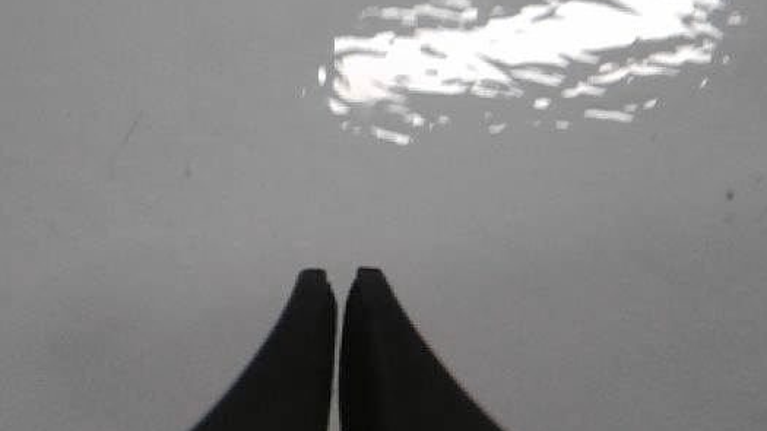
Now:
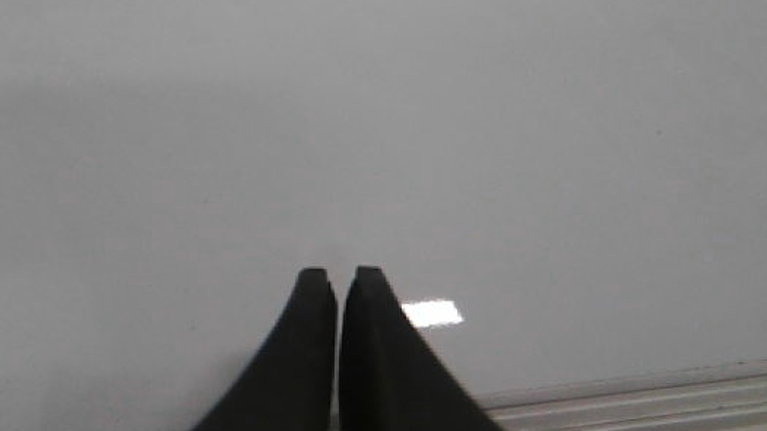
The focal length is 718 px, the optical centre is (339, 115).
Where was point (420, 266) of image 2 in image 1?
out of view
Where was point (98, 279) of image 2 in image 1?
out of view
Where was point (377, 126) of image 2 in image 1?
hidden
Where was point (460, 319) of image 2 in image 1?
out of view
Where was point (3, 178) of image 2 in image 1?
out of view
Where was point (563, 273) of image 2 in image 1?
out of view
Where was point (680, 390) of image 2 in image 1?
out of view
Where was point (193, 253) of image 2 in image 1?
out of view
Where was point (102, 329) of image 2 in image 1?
out of view
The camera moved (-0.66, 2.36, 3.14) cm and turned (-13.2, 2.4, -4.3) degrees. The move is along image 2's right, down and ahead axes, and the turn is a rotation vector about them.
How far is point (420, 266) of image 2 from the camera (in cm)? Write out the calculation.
Match in image 1: out of view, so can't triangulate
Depth ≈ 14.6 cm
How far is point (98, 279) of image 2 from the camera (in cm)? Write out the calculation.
Match in image 1: out of view, so can't triangulate
Depth ≈ 14.4 cm
